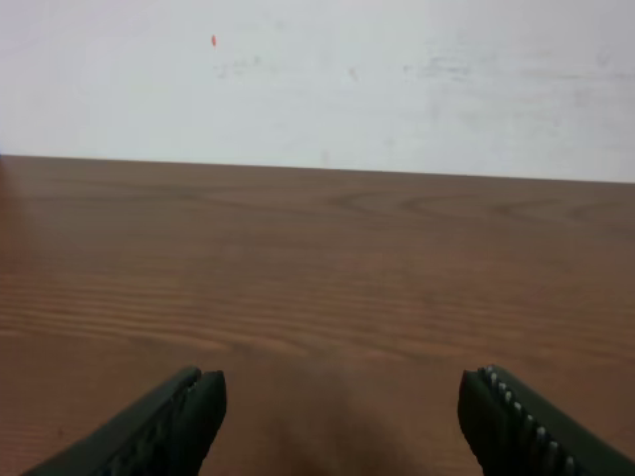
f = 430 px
Along the viewing direction, how far away is the pale wall located at (447, 79)? Answer: 53.7 cm.
what's the gap in depth from the spot at (132, 358) to the spot at (390, 160) Answer: 27.7 cm.
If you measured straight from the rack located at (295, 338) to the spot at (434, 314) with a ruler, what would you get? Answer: Rack not found.
